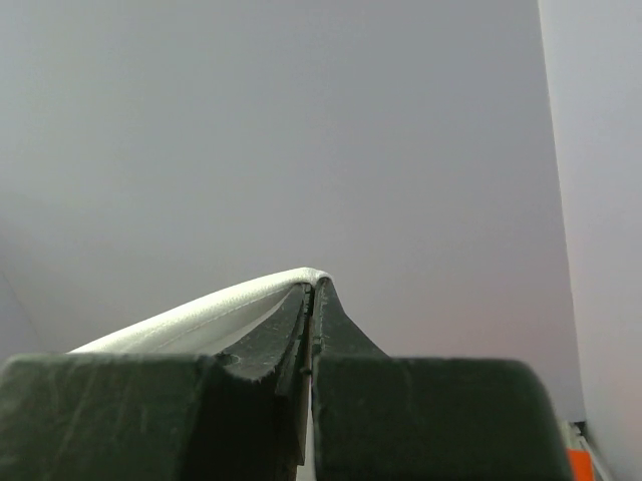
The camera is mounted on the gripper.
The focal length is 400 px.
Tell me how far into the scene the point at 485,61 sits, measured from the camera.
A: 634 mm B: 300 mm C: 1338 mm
A
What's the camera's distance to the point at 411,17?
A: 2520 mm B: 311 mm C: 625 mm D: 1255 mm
C
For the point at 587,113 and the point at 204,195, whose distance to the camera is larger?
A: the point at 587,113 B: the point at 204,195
B
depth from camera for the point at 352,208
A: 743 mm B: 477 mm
A
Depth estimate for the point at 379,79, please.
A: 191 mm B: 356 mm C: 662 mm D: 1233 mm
C
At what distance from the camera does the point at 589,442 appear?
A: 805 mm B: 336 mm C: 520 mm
A
